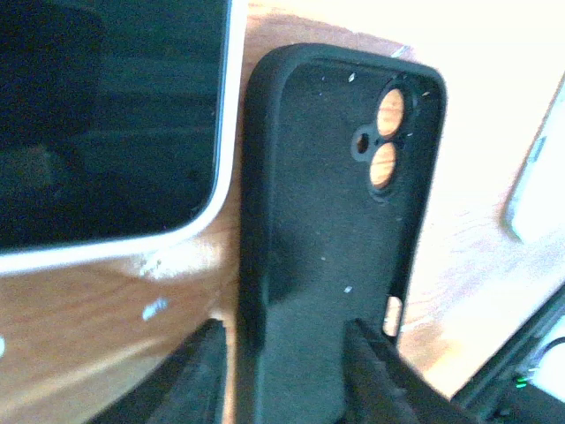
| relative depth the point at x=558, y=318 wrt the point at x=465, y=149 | 28 cm. |
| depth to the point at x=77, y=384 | 8 cm. |
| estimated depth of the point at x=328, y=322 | 12 cm. |
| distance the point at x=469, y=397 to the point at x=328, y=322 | 25 cm. |
